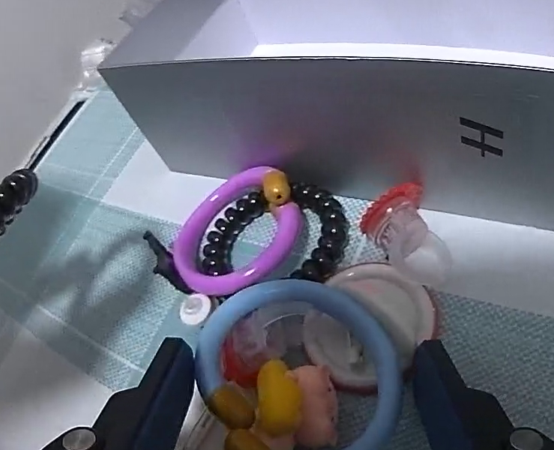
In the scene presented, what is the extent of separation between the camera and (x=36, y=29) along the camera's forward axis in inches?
35.88

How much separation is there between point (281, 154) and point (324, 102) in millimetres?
36

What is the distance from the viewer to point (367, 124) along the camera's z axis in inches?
5.15

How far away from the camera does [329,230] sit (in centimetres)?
15.5

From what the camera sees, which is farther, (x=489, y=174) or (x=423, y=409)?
(x=489, y=174)

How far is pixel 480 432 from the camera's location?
0.235ft

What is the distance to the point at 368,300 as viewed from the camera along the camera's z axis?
13.9 cm

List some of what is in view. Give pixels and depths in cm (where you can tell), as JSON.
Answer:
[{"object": "blue ring", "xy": [302, 383]}, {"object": "purple ring", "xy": [238, 232]}, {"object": "grey box", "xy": [369, 127], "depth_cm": 13.1}]

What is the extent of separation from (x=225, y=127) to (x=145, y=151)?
3.14 inches

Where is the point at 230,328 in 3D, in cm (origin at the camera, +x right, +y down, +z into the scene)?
(-1.3, 2.9, 12.8)

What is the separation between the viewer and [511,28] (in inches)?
6.70

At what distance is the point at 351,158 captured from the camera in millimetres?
147

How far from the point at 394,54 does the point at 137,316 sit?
16.4 centimetres

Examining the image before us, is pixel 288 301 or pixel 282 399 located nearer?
pixel 282 399

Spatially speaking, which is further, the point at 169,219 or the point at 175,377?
the point at 169,219

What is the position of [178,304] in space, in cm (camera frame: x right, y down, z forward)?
(-3.7, 2.9, 16.7)

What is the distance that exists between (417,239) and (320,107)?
52 millimetres

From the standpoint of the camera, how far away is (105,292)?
0.182 meters
